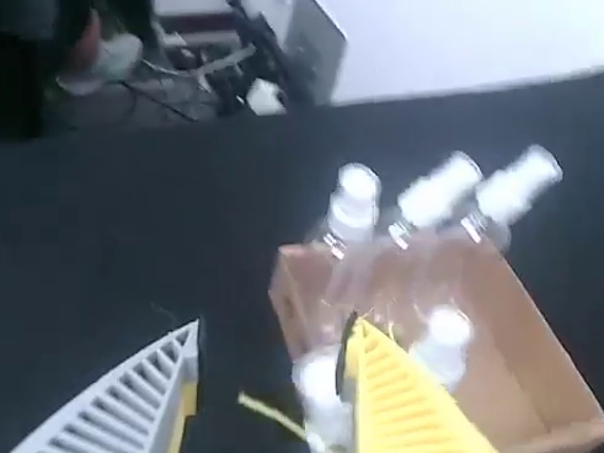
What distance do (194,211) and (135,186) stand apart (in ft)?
0.176

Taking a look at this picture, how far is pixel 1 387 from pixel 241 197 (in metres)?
0.220

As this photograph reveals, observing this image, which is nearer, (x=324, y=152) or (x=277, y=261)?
(x=277, y=261)

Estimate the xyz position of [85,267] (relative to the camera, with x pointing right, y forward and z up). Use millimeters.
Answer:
(-153, 385, -29)

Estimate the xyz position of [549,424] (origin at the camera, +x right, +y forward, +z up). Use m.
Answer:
(0.158, 0.372, -0.127)

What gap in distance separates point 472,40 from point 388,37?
0.246 meters

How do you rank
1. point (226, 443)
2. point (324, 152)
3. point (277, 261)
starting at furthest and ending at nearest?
point (324, 152) → point (277, 261) → point (226, 443)

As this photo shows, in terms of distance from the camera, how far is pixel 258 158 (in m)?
0.487

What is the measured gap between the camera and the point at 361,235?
0.337 metres

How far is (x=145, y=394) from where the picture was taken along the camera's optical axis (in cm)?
9.7

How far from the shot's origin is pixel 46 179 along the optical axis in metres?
0.433

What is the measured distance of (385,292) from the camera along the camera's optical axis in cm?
39.5

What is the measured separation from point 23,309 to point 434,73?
881 millimetres

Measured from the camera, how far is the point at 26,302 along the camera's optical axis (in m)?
0.360

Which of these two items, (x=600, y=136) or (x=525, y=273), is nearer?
(x=525, y=273)

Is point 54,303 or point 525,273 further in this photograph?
point 525,273

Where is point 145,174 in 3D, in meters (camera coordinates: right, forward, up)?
(-0.128, 0.453, 0.043)

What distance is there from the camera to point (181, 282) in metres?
0.391

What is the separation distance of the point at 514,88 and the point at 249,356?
1.426 ft

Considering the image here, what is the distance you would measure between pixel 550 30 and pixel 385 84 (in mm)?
416

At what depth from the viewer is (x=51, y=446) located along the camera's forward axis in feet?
0.271

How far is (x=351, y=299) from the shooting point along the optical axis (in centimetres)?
38.9

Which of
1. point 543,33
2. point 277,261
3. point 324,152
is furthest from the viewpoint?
point 543,33
